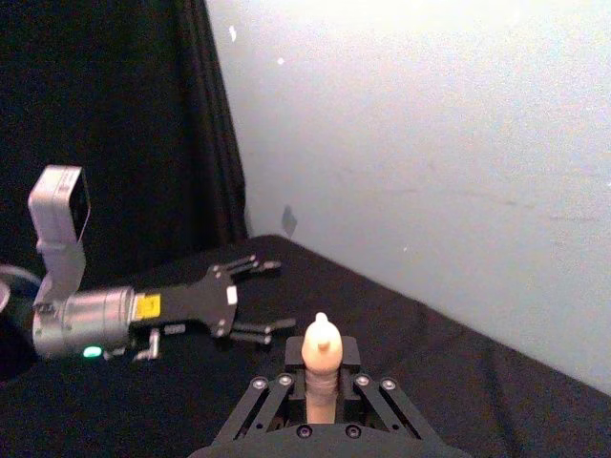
(1) Please report how much more distance separates the camera from point (259,87) than from point (368,295). Report lengths in cm.
Solution: roughly 18.5 centimeters
(2) Tell me the distance between the camera and point (558,328). Report lengths in cm.
Solution: roughly 40.0 centimeters
(3) Could you estimate how far point (165,99) is from the camera (cm)?
Solution: roughly 88.2 centimeters
(4) Is point (379,167) or point (326,256) the nearer one?
Solution: point (379,167)
(5) Let me know the depth of point (34,368). Report lengths in cm.
Solution: roughly 51.3 centimeters
(6) How far off is point (259,87) from point (558,328) (cm)?
Solution: roughly 65.6 centimeters
